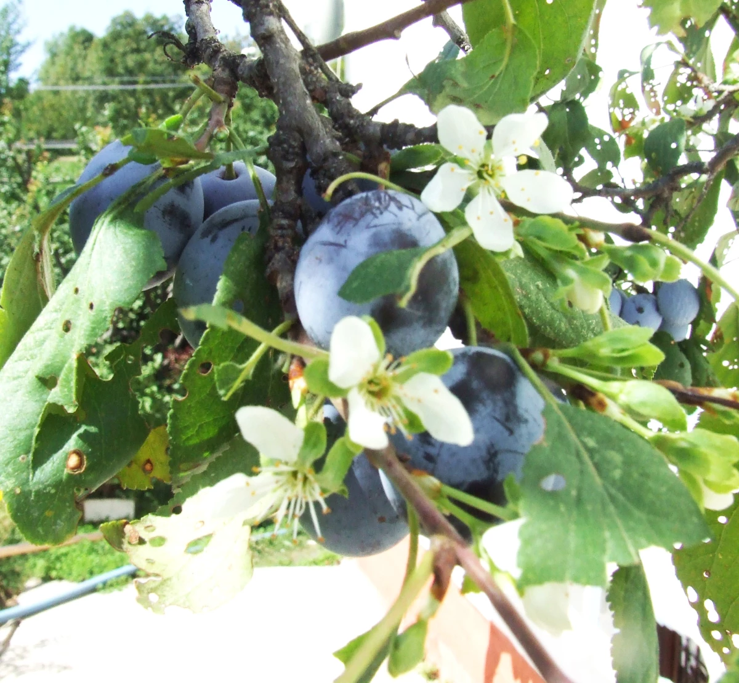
[request] Need depth of the cluster of plums located at x=321, y=307 from the camera.
1: 12.3 cm
2: 19.6 cm
[reply] 2
[request] Could you tell me whether the white plum blossom located at x=492, y=173 would fit into a gap 1 cm wide?
1: Yes
2: No
[reply] 2
[request] Can the hand, opened 1 cm, get around the green leaf located at x=221, y=347?
1: Yes
2: No
[reply] 2
